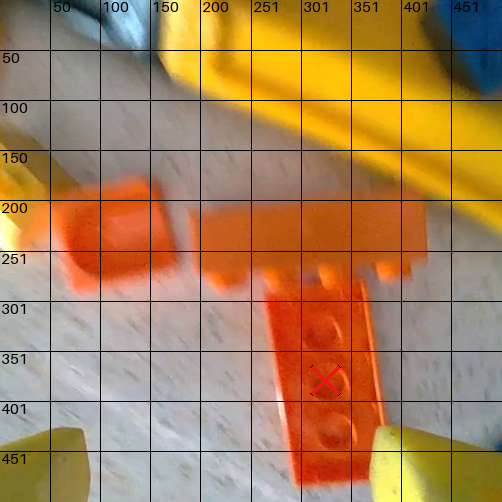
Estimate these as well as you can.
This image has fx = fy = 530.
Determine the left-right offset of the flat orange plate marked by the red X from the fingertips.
right: 3.1 centimeters
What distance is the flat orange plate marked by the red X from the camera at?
~16.7 centimeters
